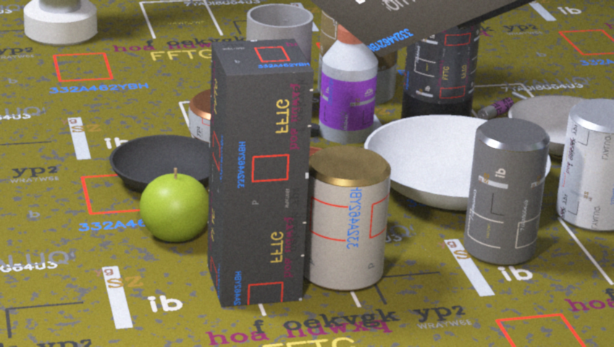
I'd like the distance from the camera to the can located at (506, 191).
130 cm

Check whether the box located at (258, 170) lies at a greater depth than the battery located at (495, 109). Yes or no?
no

Looking at this photo, is the spot at (579, 48) or the spot at (305, 40) farther from where the picture was taken?
the spot at (579, 48)

What's the camera depth reading for the spot at (603, 163)?
137 cm

